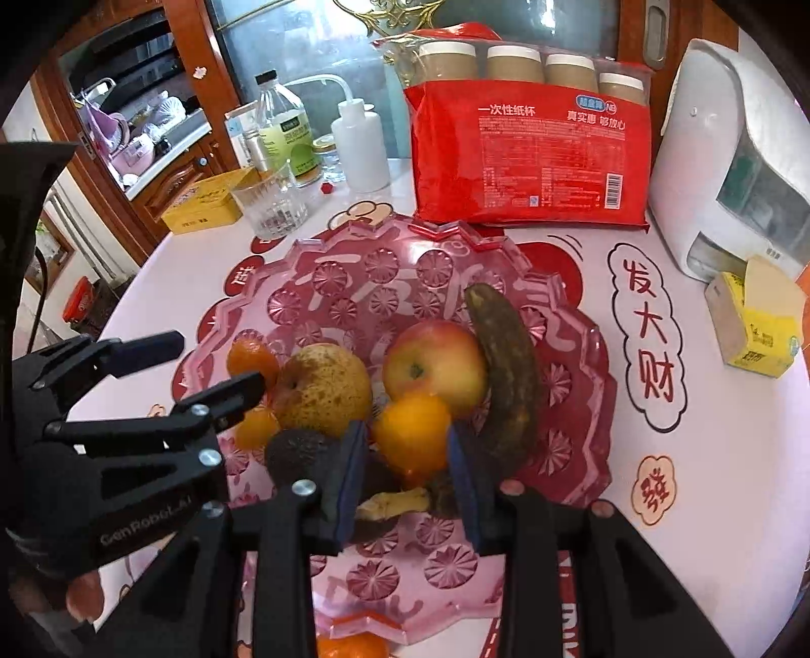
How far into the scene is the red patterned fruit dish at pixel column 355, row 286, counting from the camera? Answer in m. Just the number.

0.246

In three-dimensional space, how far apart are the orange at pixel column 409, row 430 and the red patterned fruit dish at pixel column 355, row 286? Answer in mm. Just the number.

139

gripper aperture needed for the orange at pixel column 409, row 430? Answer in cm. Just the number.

4.2

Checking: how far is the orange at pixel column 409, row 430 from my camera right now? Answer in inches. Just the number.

5.9

